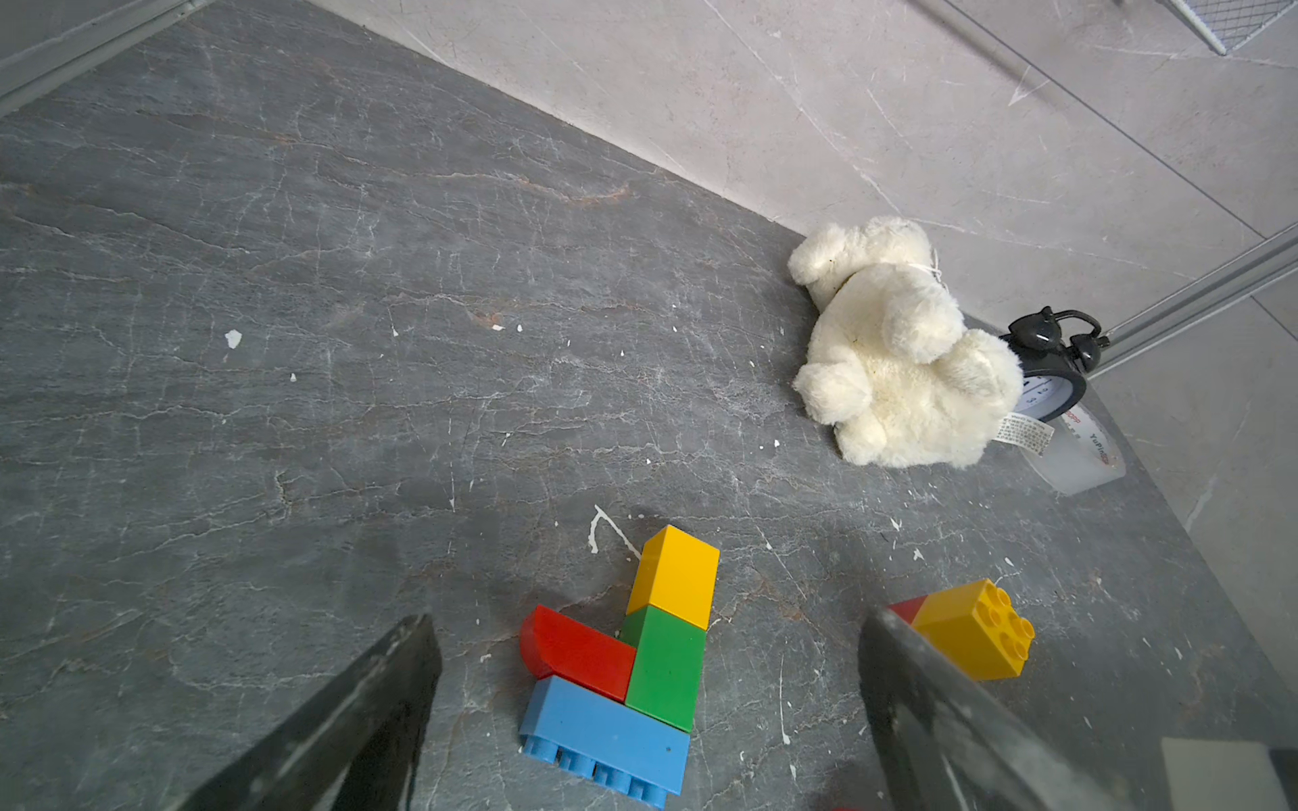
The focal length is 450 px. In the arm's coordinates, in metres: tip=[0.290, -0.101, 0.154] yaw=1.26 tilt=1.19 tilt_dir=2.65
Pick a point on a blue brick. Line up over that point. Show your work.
Blue brick: at (583, 733)
Where the gripper would land: (526, 709)
Gap right in the picture ~ 0.020 m
Gap up in the picture ~ -0.007 m
Picture right, in the arm's axes = (cos(yaw), sin(yaw)) = (cos(1.26), sin(1.26)) = (0.306, 0.952)
Picture up, in the arm's axes = (-sin(yaw), cos(yaw)) = (-0.952, 0.306)
Move = gap right * picture right + gap up * picture up = 0.020 * (0.306, 0.952) + (-0.007) * (-0.952, 0.306) = (0.013, 0.017) m
Target = tip + move = (0.290, -0.101) + (0.013, 0.017) = (0.303, -0.084) m
Distance to move = sqrt(0.013**2 + 0.017**2) = 0.021 m
Lined up already (within 0.02 m)? 0.021 >= 0.02, so no
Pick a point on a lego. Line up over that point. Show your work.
Lego: at (565, 649)
Where the gripper would land: (526, 709)
Gap right in the picture ~ 0.010 m
Gap up in the picture ~ 0.019 m
Picture right, in the arm's axes = (cos(yaw), sin(yaw)) = (cos(1.26), sin(1.26)) = (0.306, 0.952)
Picture up, in the arm's axes = (-sin(yaw), cos(yaw)) = (-0.952, 0.306)
Move = gap right * picture right + gap up * picture up = 0.010 * (0.306, 0.952) + 0.019 * (-0.952, 0.306) = (-0.015, 0.015) m
Target = tip + move = (0.290, -0.101) + (-0.015, 0.015) = (0.275, -0.086) m
Distance to move = sqrt((-0.015)**2 + 0.015**2) = 0.021 m
Lined up already (within 0.02 m)? 0.021 >= 0.02, so no
